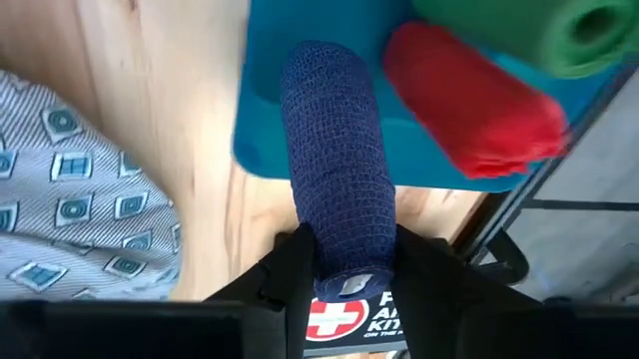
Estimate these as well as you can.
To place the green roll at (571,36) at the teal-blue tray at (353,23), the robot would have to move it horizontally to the left in the image.
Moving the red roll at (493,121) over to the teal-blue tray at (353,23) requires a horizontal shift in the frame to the left.
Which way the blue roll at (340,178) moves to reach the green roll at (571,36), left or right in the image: right.
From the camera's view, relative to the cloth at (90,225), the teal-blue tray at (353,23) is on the right.
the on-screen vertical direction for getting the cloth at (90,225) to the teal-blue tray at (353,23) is up
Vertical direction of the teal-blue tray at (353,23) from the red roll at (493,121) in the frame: up
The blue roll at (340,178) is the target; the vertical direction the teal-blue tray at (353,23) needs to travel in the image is down.
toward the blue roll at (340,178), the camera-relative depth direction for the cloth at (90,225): closer
